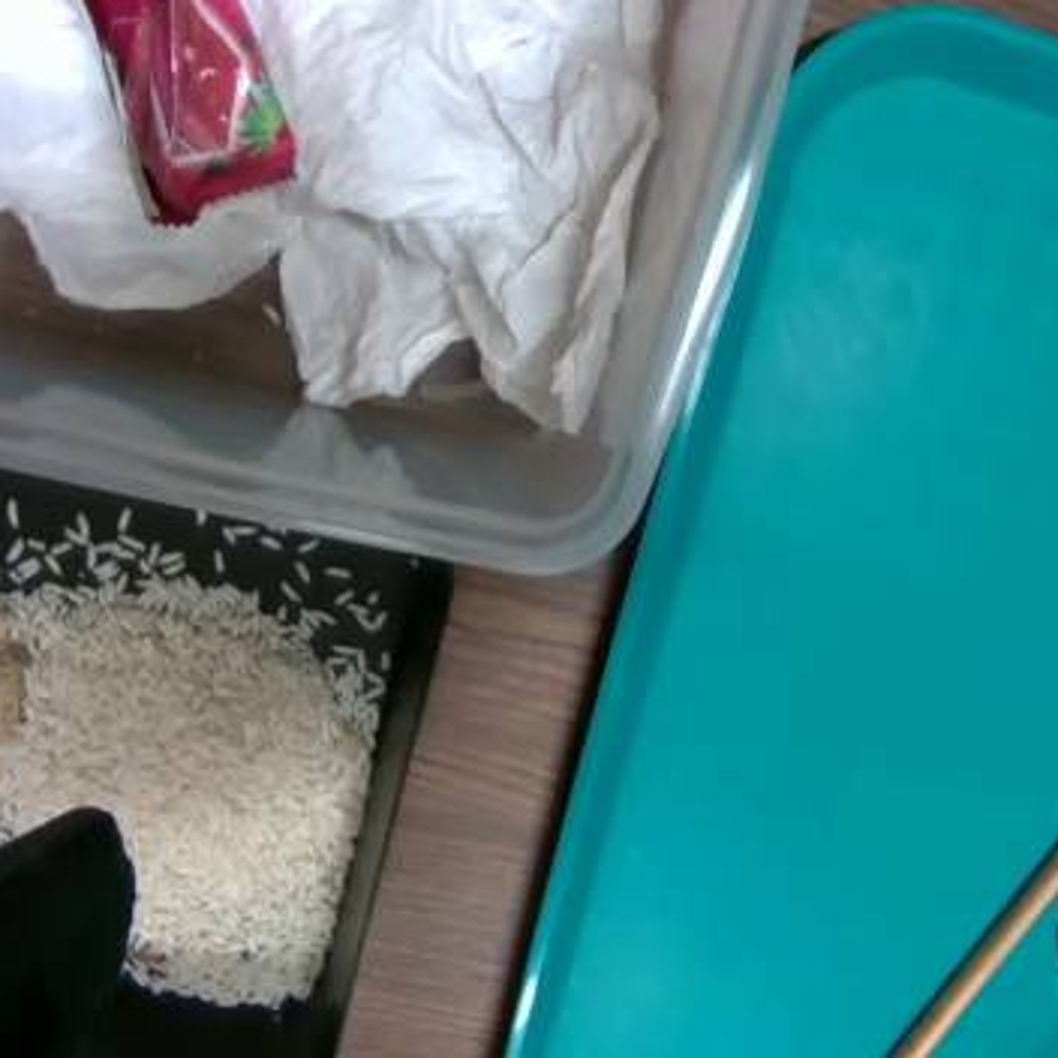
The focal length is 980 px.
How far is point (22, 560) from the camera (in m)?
0.264
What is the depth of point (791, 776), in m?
0.303
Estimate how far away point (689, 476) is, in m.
0.278
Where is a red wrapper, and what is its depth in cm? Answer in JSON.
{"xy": [214, 145], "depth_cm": 21.9}
